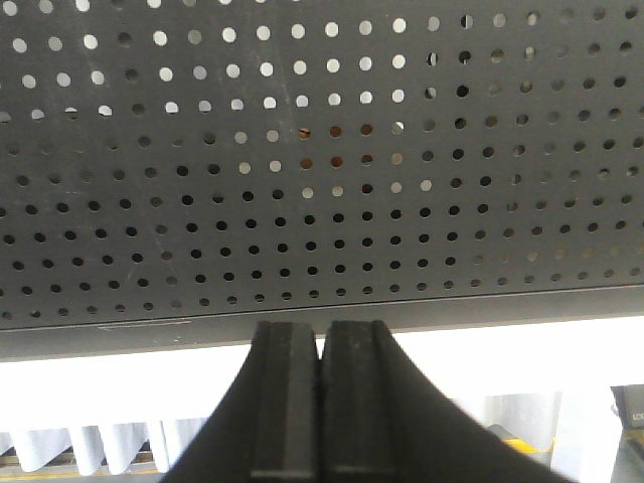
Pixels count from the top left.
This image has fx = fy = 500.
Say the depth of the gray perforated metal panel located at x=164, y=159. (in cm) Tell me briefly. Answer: Roughly 25.5 cm.
